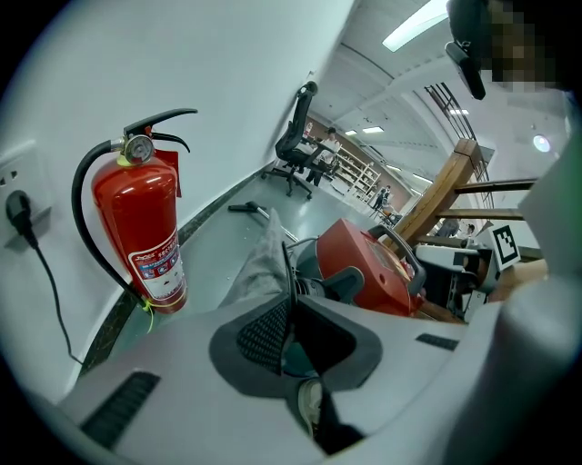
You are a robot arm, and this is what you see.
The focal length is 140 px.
Of the point at column 319, row 202 and the point at column 215, row 199, nearest the camera position is the point at column 215, row 199.
Of the pair the point at column 402, row 185 and the point at column 208, row 189, the one farther out is the point at column 402, row 185.
Compared with the point at column 211, row 178, the point at column 392, row 177 is farther from the lens by 4398 mm.
The distance from the camera to the point at column 345, row 238 is 182 mm.
The distance separating the point at column 319, row 202 and the point at column 402, row 185 is roughly 5465 mm.
